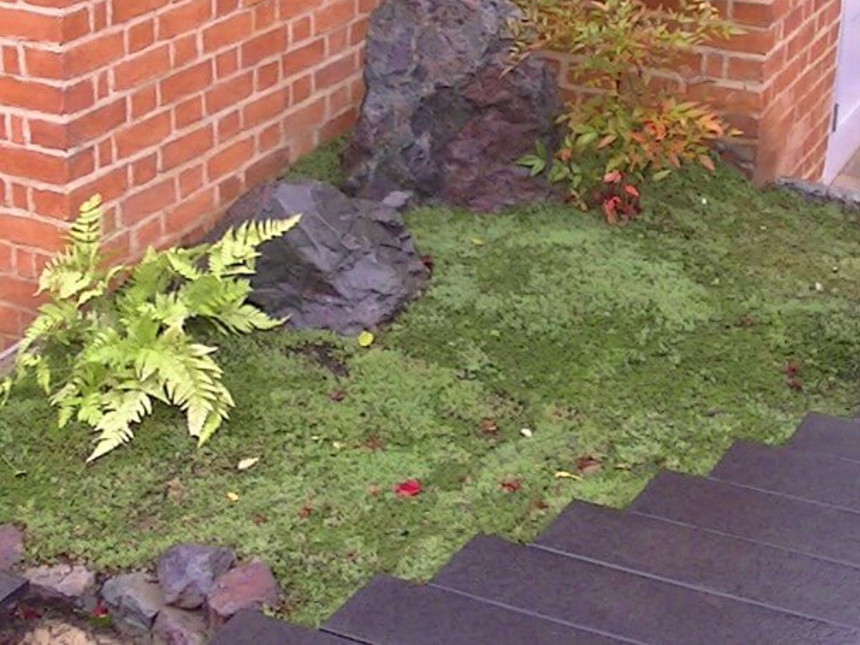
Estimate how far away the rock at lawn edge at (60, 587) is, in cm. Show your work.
Edge pixels: (23, 570), (96, 591)
Physical span ≈ 18.6 cm
Apparent span = √((96 − 23)² + (591 − 570)²) = 76 px
Focal length ≈ 1690 px
Depth = focal length × physical span ÷ apparent span = 1690 × 18.6 ÷ 76 = 413.6 cm
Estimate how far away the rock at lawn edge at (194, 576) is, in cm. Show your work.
Edge pixels: (154, 563), (233, 563)
Physical span ≈ 19.0 cm
Apparent span = 233 − 154 = 79 px
Depth = focal length × physical span ÷ apparent span = 1690 × 19.0 ÷ 79 = 406.5 cm
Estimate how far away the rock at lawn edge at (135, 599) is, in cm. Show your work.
Edge pixels: (102, 602), (163, 602)
Physical span ≈ 14.6 cm
Apparent span = 163 − 102 = 61 px
Depth = focal length × physical span ÷ apparent span = 1690 × 14.6 ÷ 61 = 404.5 cm
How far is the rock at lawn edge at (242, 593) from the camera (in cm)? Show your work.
Edge pixels: (205, 605), (279, 586)
Physical span ≈ 18.1 cm
Apparent span = √((279 − 205)² + (605 − 586)²) = 76 px
Depth = focal length × physical span ÷ apparent span = 1690 × 18.1 ÷ 76 = 402.5 cm
